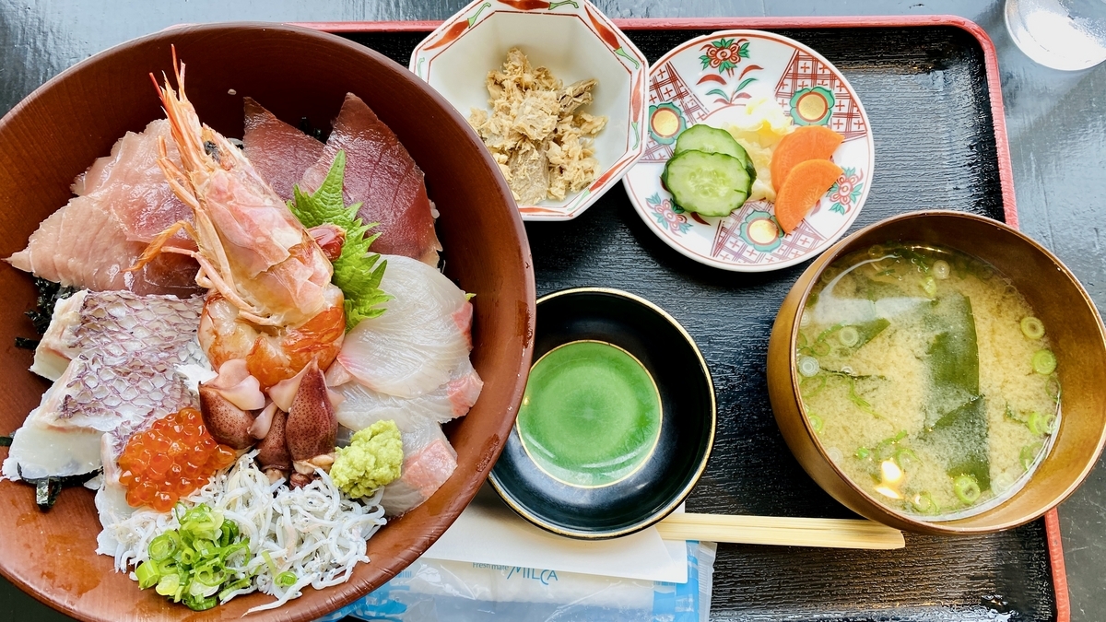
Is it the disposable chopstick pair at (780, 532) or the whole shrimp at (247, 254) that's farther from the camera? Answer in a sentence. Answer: That would be the disposable chopstick pair.
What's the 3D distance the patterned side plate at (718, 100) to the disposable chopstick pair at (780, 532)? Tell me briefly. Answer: Around 184 mm, point to point.
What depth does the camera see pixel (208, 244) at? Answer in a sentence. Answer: That's 259 mm.
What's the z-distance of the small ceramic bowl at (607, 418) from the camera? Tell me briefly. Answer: 348 mm from the camera.
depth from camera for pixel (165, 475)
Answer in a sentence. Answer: It's 254 mm away.
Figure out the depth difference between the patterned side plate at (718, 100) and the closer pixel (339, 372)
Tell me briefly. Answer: Around 118 mm deeper.
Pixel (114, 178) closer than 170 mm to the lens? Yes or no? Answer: No
